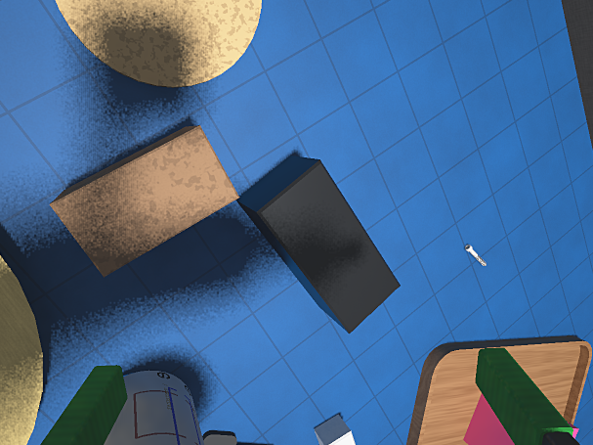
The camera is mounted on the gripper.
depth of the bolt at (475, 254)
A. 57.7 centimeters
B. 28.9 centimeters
B
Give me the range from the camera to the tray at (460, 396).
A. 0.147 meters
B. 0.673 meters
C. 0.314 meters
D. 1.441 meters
C
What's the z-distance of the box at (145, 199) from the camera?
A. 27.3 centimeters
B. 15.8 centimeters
B
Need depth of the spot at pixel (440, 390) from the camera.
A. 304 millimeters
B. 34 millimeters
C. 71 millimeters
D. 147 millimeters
A
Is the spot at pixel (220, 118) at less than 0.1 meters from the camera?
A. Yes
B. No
B
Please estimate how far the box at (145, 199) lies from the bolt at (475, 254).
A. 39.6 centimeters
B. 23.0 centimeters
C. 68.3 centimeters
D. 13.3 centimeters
B
